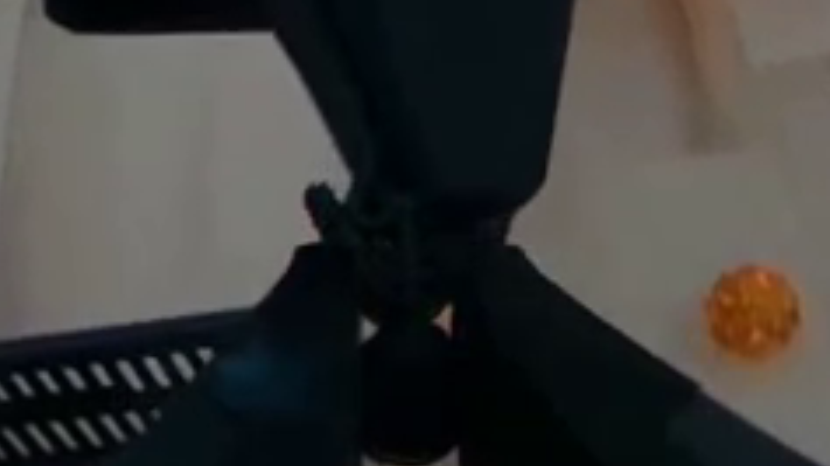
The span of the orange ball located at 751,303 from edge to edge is 0.021 m.
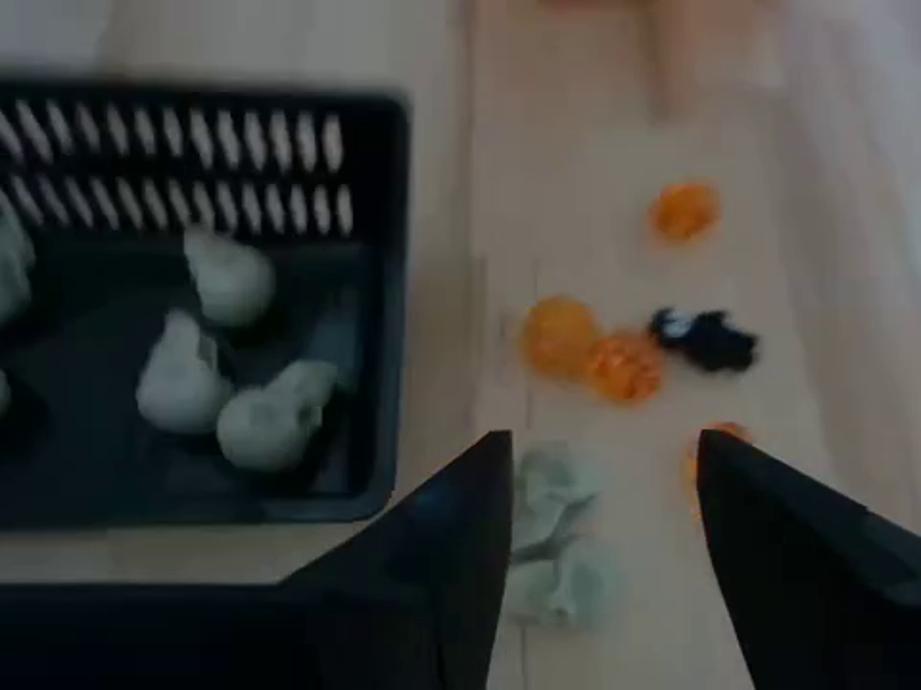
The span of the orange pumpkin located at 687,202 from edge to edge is 0.022 m.
